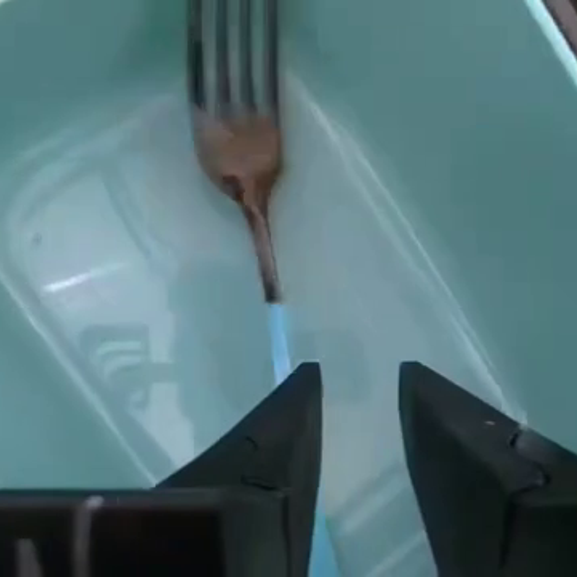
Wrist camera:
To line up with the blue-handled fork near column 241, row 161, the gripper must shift left.
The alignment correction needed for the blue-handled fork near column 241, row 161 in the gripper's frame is 3.4 cm left and 3.8 cm up.
